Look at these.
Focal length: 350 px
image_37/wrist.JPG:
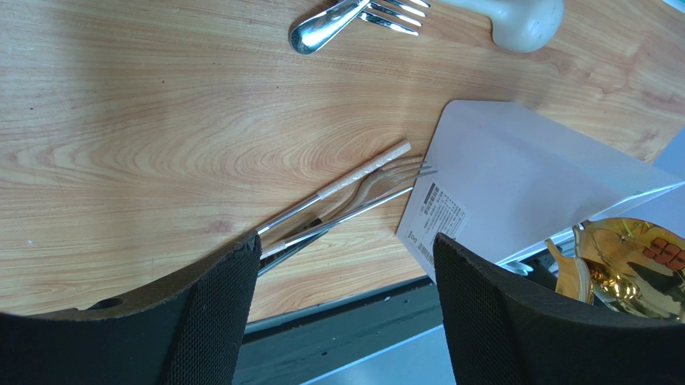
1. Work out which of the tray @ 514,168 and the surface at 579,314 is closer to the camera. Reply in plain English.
The surface at 579,314 is in front.
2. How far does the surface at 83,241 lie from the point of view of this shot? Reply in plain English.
Estimated at 190 mm.
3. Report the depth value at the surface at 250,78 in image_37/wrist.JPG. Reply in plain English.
The surface at 250,78 in image_37/wrist.JPG sits about 184 mm away.
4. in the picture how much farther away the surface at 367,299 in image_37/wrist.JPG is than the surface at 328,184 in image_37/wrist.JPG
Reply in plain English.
The surface at 367,299 in image_37/wrist.JPG is farther by 139 mm.
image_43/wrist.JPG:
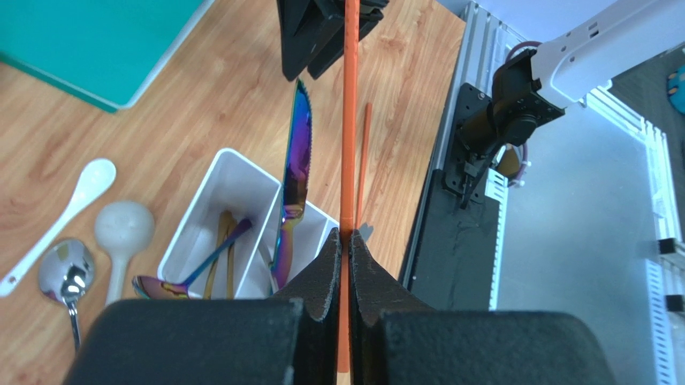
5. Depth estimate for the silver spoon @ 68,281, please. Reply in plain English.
Roughly 277 mm.
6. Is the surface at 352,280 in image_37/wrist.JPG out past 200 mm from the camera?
yes
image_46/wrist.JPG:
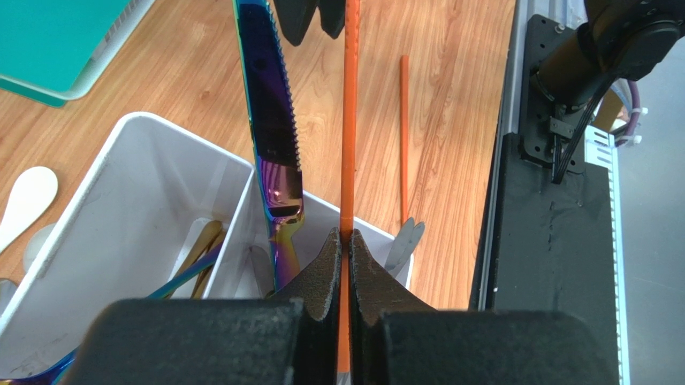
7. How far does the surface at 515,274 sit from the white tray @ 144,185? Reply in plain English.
~284 mm
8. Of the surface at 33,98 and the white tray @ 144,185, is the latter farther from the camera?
no
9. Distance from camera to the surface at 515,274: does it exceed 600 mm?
no
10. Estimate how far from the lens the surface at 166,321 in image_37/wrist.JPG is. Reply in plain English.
72 mm from the camera.
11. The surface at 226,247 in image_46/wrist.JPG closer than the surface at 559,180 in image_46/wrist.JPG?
yes
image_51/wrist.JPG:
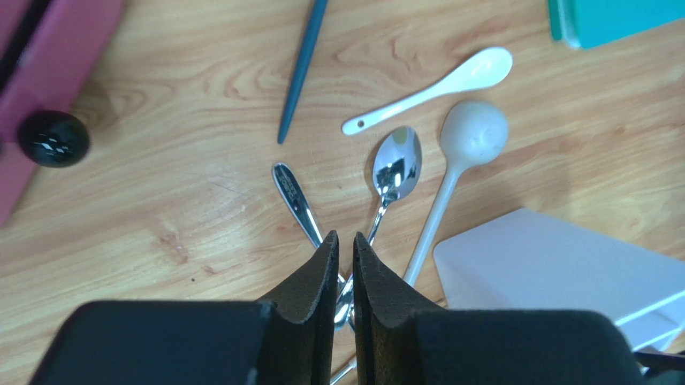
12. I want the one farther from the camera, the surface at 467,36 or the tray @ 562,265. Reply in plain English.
It's the surface at 467,36.
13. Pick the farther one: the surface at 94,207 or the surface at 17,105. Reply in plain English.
The surface at 94,207 is further.
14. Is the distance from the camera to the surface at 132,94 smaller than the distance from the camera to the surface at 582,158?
yes
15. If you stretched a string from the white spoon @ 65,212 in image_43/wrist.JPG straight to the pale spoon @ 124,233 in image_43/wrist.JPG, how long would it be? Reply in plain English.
Just about 57 mm.
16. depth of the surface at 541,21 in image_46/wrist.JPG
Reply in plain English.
That's 409 mm.
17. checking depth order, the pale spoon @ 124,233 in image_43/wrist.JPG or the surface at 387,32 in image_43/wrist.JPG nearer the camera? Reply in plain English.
the pale spoon @ 124,233 in image_43/wrist.JPG
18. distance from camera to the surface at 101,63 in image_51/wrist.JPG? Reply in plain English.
I'd say 210 mm.
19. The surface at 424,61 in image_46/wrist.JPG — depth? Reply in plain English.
Its depth is about 357 mm.
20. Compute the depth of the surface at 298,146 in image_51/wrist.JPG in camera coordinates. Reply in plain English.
Somewhere near 244 mm.
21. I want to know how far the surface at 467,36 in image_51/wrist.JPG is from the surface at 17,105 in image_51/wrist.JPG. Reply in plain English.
I'd say 267 mm.
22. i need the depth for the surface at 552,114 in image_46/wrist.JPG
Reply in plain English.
358 mm or so.
